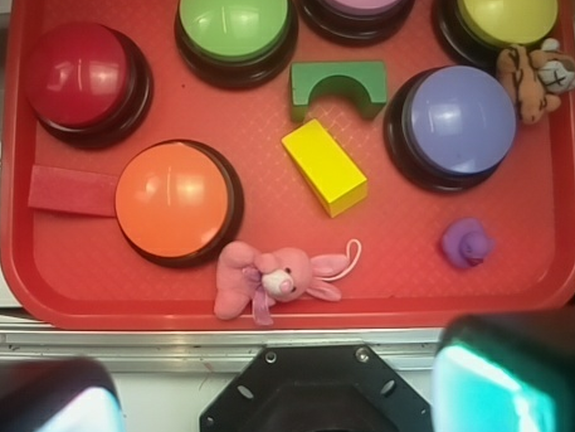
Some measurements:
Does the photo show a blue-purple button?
yes
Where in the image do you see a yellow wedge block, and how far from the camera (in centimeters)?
[325, 165], 27.8 centimeters
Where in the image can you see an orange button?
[175, 199]
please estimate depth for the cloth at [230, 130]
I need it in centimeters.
can't see any cloth
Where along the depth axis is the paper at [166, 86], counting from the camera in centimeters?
not in frame
